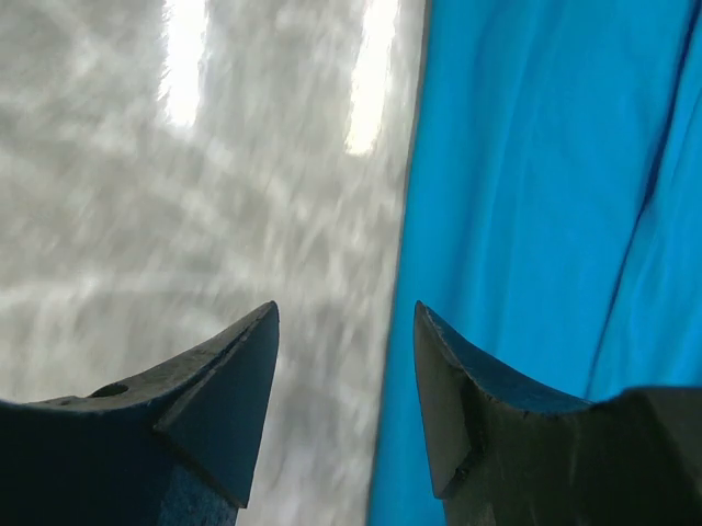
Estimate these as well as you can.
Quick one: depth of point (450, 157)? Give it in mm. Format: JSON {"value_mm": 225}
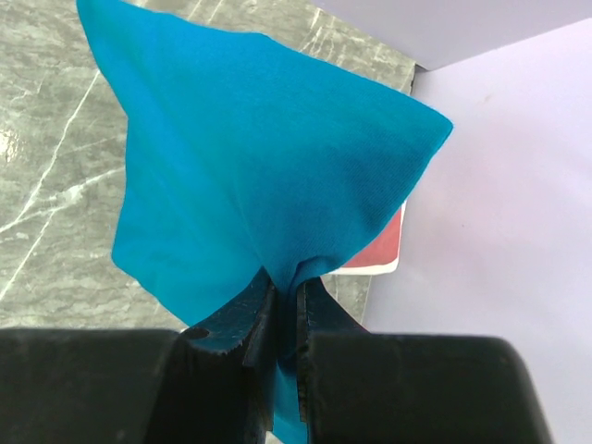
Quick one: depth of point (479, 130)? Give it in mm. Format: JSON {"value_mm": 445}
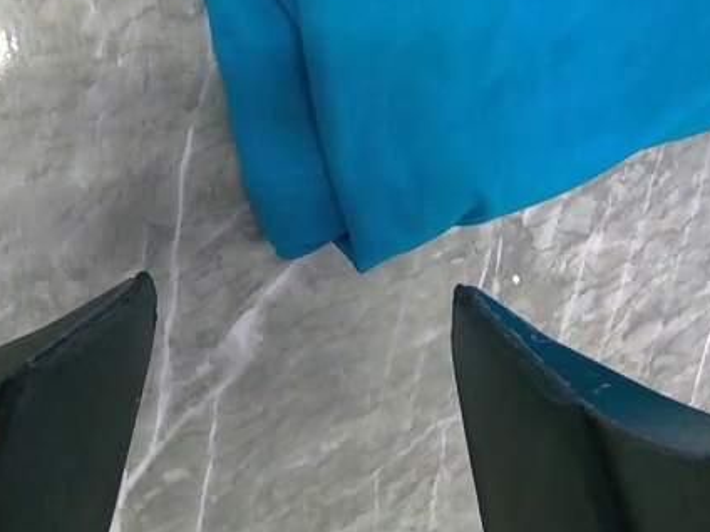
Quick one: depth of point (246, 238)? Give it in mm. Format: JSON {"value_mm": 227}
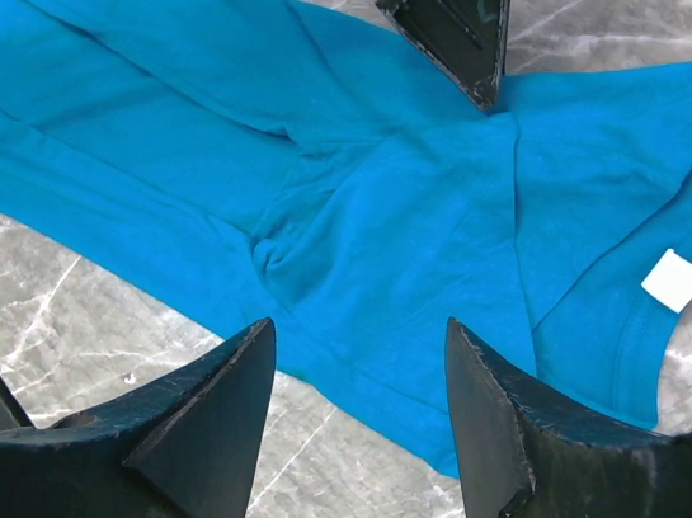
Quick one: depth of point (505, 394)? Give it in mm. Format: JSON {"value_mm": 88}
